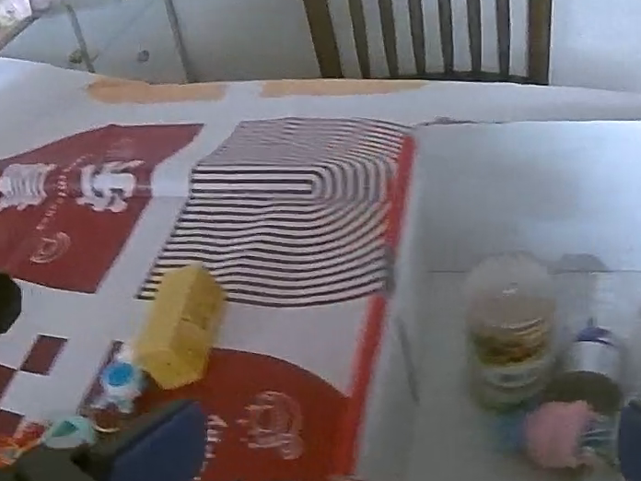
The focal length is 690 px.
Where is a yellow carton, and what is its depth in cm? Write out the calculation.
Position in the image: (186, 314)
Edge pixels: (149, 312), (215, 340)
Span in the image = sqrt((215 - 149)^2 + (340 - 312)^2) = 72 px
Real span: about 4.4 cm
Distance = focal length * real span / span in the image = 690 * 4.4 / 72 = 42.2 cm
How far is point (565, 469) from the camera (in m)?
0.323
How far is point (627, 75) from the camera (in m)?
1.259
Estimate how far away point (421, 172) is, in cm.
37.8
